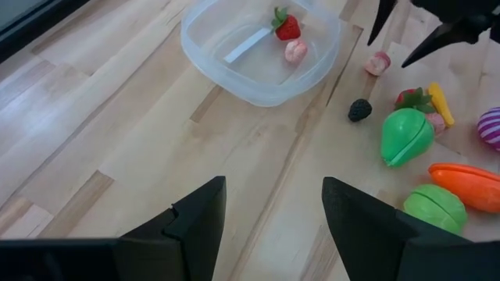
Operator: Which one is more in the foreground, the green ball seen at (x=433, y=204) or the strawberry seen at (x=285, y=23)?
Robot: green ball
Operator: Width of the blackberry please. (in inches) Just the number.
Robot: 0.9
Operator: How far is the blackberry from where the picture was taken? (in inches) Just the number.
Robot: 11.3
